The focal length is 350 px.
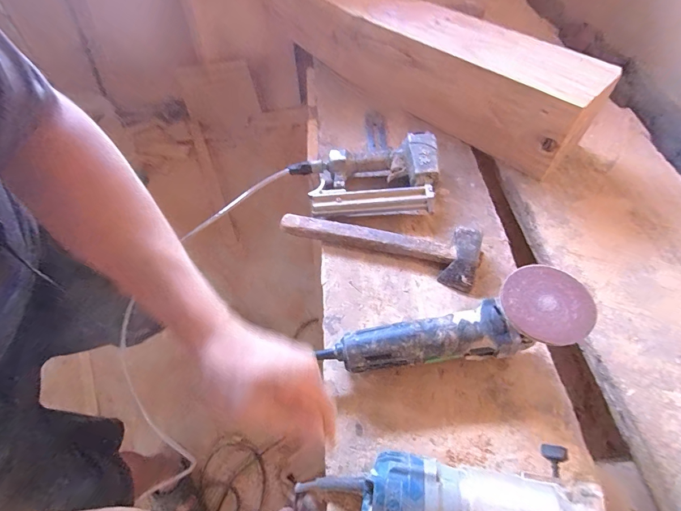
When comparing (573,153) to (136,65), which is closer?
(573,153)

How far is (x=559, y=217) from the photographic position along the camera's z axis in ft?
1.997

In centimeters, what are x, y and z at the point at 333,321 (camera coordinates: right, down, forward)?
(-1.0, 9.8, 51.3)

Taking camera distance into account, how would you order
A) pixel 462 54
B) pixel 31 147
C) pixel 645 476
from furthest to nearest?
pixel 462 54 > pixel 645 476 > pixel 31 147

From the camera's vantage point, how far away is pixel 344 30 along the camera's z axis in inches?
32.53

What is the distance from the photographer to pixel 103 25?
5.974 ft

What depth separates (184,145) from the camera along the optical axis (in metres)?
1.870

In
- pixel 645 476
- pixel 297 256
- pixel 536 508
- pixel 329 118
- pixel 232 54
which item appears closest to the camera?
pixel 536 508

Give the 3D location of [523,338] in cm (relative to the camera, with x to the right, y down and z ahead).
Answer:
(22.4, 10.2, 42.6)

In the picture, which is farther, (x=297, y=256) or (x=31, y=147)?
(x=297, y=256)

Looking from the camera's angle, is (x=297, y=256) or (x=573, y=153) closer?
(x=573, y=153)

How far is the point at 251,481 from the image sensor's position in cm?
99.4

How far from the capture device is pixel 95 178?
28.3 centimetres

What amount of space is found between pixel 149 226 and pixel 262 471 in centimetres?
94.6

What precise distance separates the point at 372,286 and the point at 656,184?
568 millimetres

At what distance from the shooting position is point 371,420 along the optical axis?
428mm

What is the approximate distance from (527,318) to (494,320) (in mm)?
41

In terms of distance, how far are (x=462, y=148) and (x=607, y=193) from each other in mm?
275

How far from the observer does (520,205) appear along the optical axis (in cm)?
64.7

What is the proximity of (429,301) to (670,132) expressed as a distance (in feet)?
2.387

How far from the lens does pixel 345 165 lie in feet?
2.136

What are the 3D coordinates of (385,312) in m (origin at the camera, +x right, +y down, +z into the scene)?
(0.067, 0.085, 0.515)

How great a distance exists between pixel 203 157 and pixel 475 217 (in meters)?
1.639
